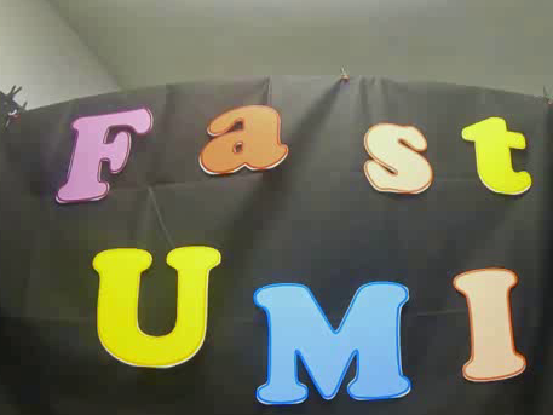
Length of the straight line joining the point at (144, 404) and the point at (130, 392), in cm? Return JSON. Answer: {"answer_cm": 4.8}
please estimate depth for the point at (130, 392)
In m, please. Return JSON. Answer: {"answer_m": 0.779}
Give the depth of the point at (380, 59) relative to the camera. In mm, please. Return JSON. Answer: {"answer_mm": 2033}
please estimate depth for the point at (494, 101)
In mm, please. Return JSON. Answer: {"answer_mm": 1073}
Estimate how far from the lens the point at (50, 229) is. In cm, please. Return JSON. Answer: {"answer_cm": 100.8}
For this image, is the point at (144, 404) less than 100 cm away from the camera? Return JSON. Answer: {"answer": true}
